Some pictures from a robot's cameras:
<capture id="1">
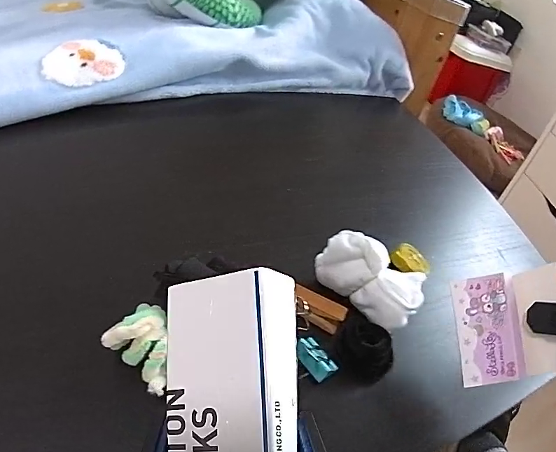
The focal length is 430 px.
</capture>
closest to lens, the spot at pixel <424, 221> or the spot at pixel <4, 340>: the spot at pixel <4, 340>
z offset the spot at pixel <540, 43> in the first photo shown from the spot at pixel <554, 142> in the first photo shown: 449 millimetres
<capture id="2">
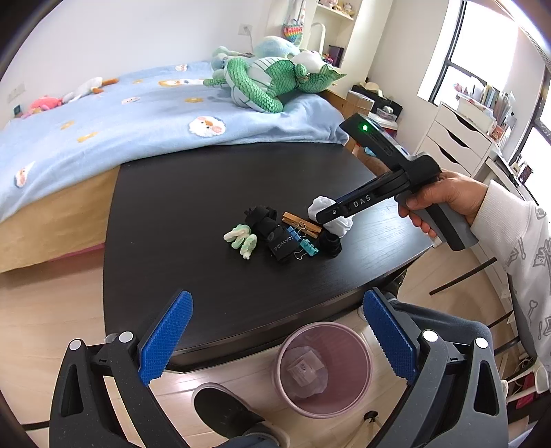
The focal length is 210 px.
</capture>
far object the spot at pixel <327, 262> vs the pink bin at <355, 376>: the pink bin at <355, 376>
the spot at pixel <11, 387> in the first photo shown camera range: 185 millimetres
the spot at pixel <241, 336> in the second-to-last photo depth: 98 millimetres
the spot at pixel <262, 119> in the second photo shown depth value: 462 millimetres
